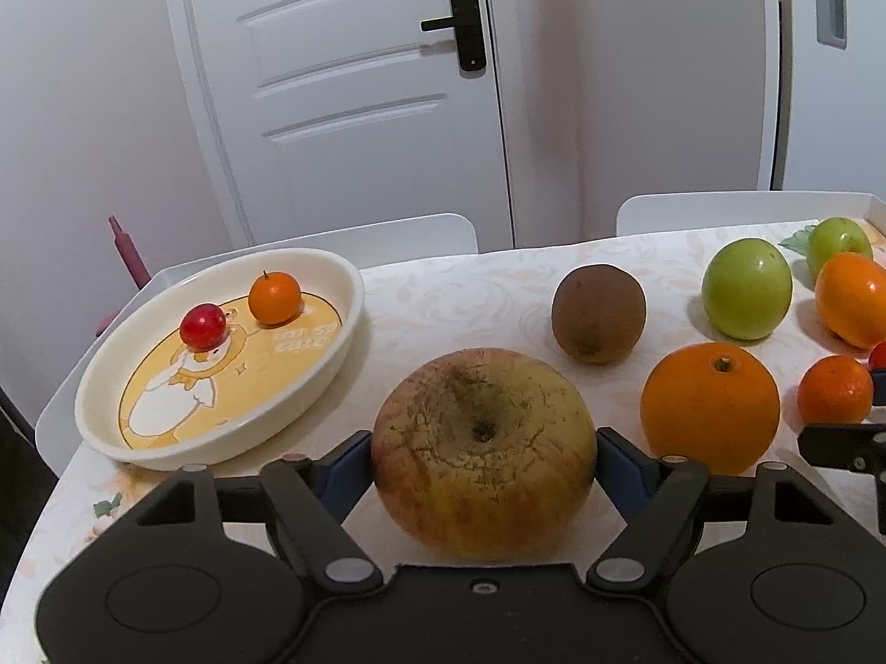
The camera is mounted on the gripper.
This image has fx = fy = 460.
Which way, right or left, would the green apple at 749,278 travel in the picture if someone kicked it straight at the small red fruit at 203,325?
Left.
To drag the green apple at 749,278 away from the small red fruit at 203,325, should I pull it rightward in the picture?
Yes.
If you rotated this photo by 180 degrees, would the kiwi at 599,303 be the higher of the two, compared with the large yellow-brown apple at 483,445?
No.
